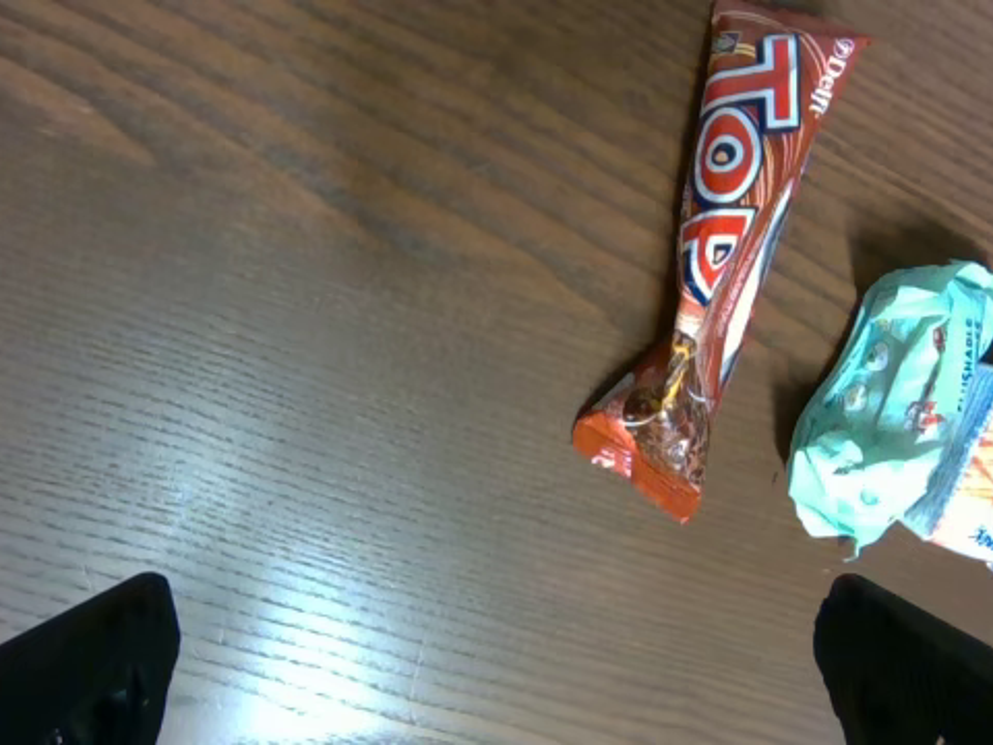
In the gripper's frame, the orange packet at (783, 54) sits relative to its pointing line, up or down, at 7cm up.
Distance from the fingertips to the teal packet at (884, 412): 20cm.
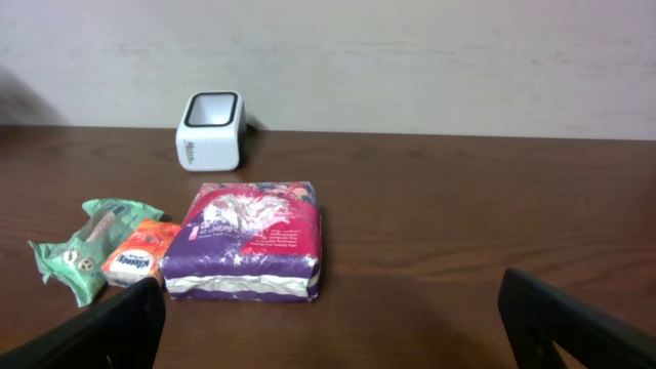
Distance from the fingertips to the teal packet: 30cm.
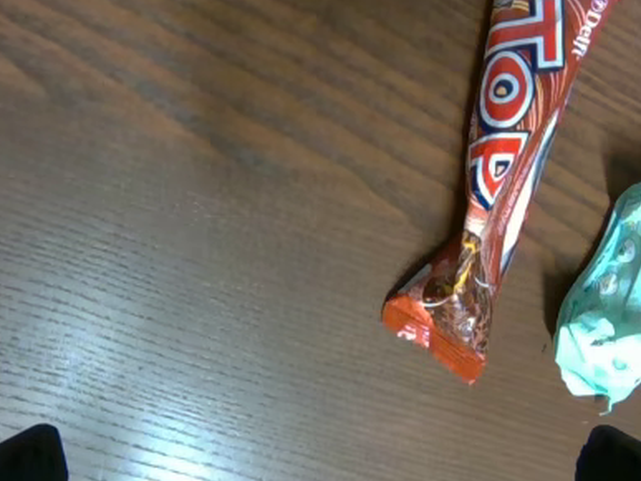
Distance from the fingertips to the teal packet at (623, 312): 20cm.
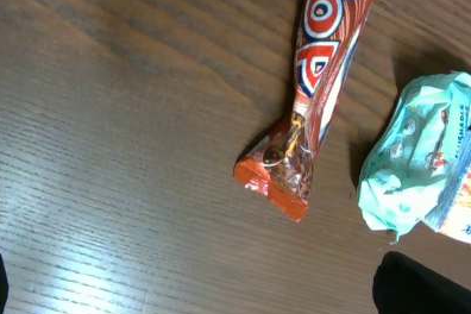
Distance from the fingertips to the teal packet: 20cm.
